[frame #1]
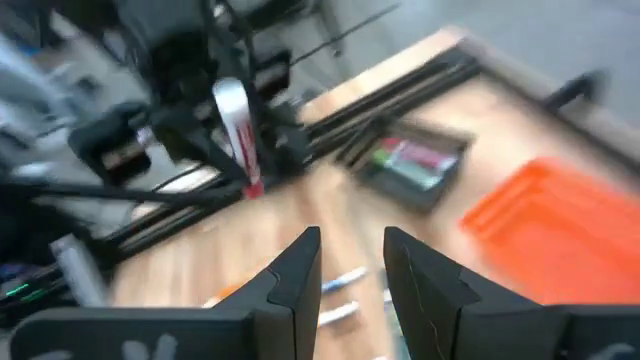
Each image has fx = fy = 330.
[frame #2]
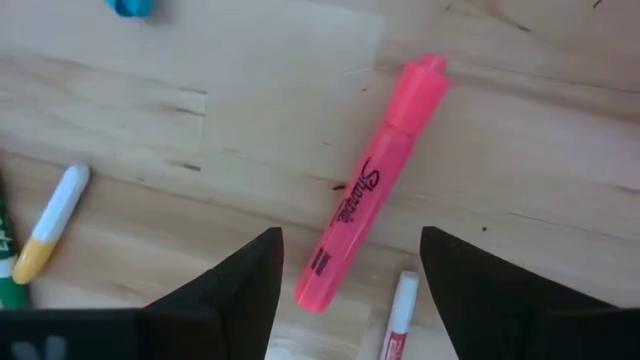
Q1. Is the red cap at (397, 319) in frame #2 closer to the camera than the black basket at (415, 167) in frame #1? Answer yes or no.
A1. Yes

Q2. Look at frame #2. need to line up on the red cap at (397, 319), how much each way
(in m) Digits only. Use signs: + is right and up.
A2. (0.03, -0.06)

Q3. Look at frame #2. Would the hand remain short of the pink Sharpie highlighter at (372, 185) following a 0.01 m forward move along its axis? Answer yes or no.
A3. Yes

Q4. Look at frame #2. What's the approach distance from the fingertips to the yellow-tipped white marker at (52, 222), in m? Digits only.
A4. 0.06

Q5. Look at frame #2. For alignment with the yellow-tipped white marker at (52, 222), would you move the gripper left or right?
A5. left

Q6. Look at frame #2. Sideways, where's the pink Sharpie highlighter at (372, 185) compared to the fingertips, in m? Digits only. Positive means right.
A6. 0.01

